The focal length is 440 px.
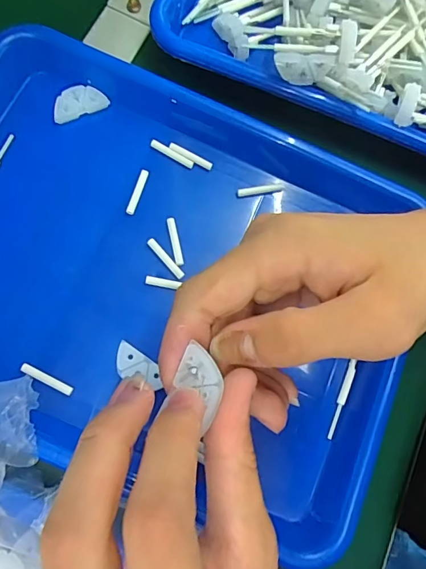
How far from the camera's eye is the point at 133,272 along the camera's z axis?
11.51 inches

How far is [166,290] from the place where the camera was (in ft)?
0.95

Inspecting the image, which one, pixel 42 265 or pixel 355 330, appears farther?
pixel 42 265

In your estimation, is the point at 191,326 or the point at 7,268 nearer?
the point at 191,326

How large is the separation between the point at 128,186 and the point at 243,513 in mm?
224

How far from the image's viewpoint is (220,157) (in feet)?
1.04

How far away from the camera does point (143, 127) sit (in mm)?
317

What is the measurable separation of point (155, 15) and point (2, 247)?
0.637 ft

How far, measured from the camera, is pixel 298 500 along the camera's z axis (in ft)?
0.88

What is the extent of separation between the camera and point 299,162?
1.012 ft

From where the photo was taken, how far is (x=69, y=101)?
30.8 cm

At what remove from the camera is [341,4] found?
31.9 cm

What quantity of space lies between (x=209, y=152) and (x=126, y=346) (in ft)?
0.49

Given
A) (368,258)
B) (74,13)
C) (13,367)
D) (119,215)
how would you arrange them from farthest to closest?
(74,13)
(119,215)
(13,367)
(368,258)

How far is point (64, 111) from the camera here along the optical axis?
0.31 metres

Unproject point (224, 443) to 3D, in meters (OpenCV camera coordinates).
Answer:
(0.004, 0.057, 0.155)

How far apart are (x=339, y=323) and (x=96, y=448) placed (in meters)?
0.09

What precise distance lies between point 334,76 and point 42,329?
0.844ft

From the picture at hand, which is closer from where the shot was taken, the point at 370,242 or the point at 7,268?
the point at 370,242

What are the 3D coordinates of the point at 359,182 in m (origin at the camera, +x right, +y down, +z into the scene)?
(0.102, -0.071, 0.305)

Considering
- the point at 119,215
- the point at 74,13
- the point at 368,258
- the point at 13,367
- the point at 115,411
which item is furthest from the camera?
the point at 74,13

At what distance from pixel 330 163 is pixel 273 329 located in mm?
186

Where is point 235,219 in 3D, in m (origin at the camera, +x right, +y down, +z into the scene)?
(0.016, -0.046, 0.311)
